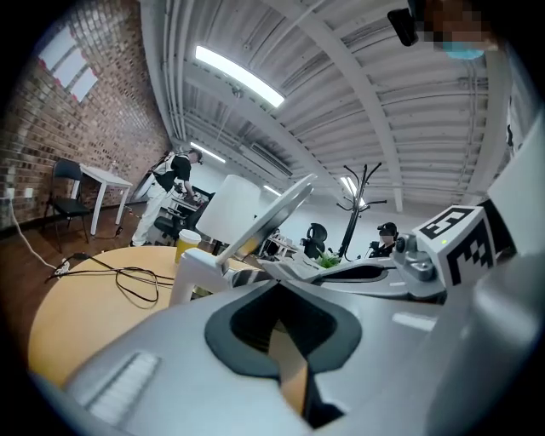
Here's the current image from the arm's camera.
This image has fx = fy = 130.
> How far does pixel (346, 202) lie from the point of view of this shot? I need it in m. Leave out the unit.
3.62
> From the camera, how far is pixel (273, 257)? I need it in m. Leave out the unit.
4.07
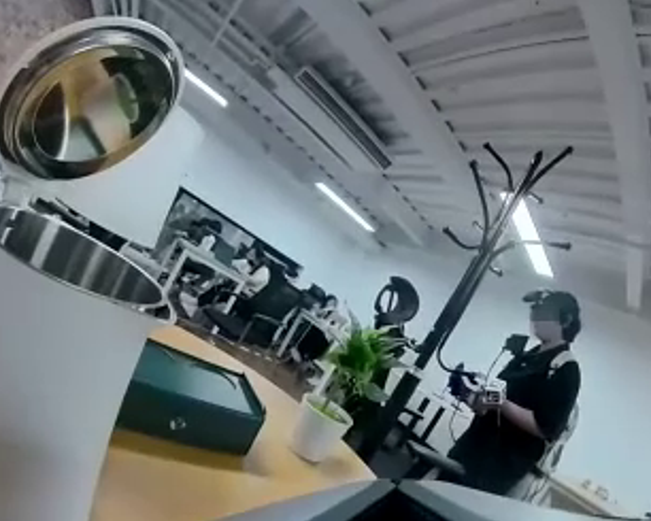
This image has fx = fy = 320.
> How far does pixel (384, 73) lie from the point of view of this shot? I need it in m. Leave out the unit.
2.36
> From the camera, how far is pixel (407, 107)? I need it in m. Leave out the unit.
2.54
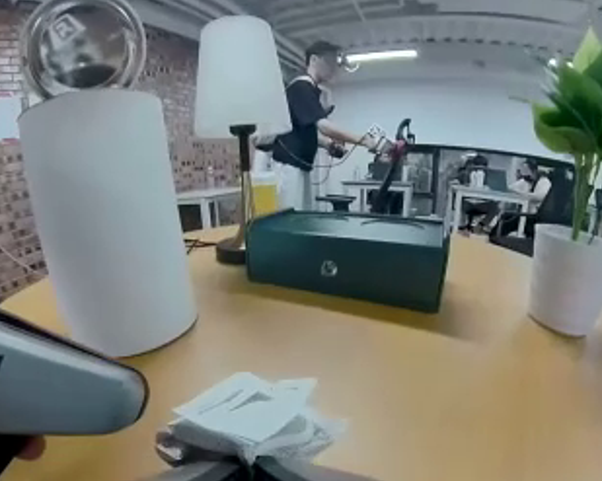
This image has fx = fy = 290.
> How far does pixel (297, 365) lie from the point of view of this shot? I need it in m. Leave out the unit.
0.21
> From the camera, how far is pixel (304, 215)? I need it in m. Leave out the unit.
0.48
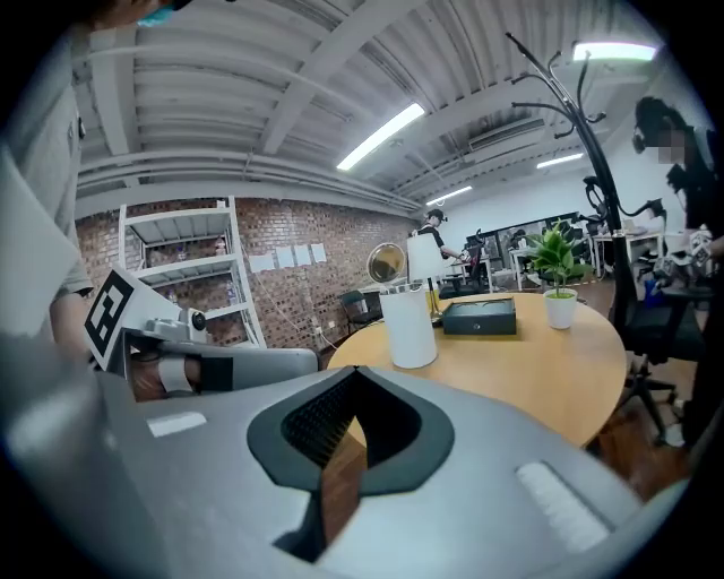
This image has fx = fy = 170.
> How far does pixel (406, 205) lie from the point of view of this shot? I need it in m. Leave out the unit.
4.19
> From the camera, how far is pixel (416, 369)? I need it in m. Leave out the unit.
0.43
